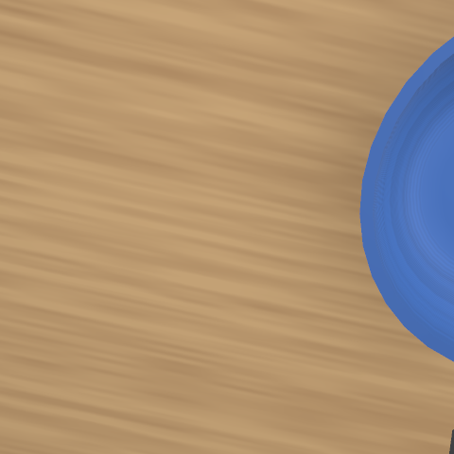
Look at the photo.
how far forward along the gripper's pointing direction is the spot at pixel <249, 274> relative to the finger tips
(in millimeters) That'd be 49 mm.
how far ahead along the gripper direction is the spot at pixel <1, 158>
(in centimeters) It's 4.9 cm.
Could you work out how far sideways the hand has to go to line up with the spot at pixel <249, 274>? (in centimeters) Probably 1.1 cm to the right.
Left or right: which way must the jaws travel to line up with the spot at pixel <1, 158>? My answer: left.
